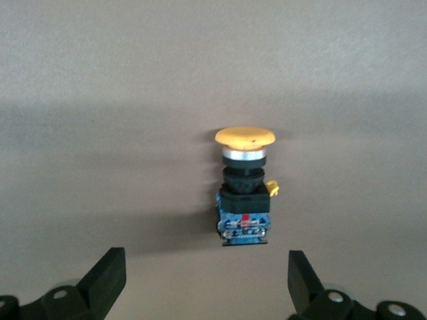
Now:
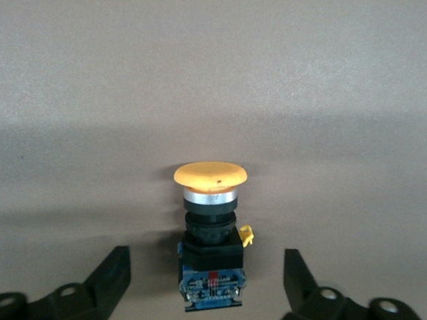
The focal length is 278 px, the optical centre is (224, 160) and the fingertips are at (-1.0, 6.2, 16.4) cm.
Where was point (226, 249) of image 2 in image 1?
[256, 197]
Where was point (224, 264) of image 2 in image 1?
[254, 209]
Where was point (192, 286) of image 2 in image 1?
[228, 225]
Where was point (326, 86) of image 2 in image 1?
[345, 62]
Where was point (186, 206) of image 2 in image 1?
[224, 161]
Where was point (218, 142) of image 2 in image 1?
[250, 111]
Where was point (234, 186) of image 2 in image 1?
[265, 145]
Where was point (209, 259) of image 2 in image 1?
[242, 204]
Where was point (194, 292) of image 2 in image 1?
[229, 231]
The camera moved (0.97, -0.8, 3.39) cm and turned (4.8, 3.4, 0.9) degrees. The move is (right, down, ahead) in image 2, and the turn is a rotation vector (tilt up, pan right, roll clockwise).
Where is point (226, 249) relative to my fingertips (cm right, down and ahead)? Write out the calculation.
In image 1: (256, 197)
Lens distortion: small
With the camera's turn undone = (256, 197) rotated by (-4.8, -3.4, -0.9) degrees = (240, 220)
Disparity in y = 220 - 249 = -29 px
Pixels from centre = 220 - 160 = 60 px
Depth = (focal length * move down - pixels from centre * move ahead) / disparity = (278 * (-0.8) - 60 * 3.39) / (-29) = (-222.4 - 203.4) / (-29) = -425.8 / (-29) = 14.7 cm
Right of the camera = (x - centre x) * depth / focal length = (226 - 224) * 14.7 / 278 = 0.1 cm
Down from the camera = (y - centre y) * depth / focal length = (249 - 160) * 14.7 / 278 = 4.7 cm
Offset = (right, down, depth) - fingertips = (0.1, 4.7, 14.7) - (-1.0, 6.2, 16.4) = (1.1, -1.5, -1.7) cm
If I closed now, would that point be between the fingertips? maybe
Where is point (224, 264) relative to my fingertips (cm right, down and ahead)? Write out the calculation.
In image 1: (254, 209)
Lens distortion: small
With the camera's turn undone = (254, 209) rotated by (-4.8, -3.4, -0.9) degrees = (239, 233)
Disparity in y = 233 - 264 = -31 px
Pixels from centre = 233 - 160 = 73 px
Depth = (focal length * move down - pixels from centre * move ahead) / disparity = (278 * (-0.8) - 73 * 3.39) / (-31) = (-222.4 - 247.47) / (-31) = -469.87 / (-31) = 15.2 cm
Right of the camera = (x - centre x) * depth / focal length = (224 - 224) * 15.2 / 278 = 0.0 cm
Down from the camera = (y - centre y) * depth / focal length = (264 - 160) * 15.2 / 278 = 5.7 cm
Offset = (right, down, depth) - fingertips = (0.0, 5.7, 15.2) - (-1.0, 6.2, 16.4) = (1.0, -0.5, -1.2) cm
If I closed now, would that point be between the fingertips? yes
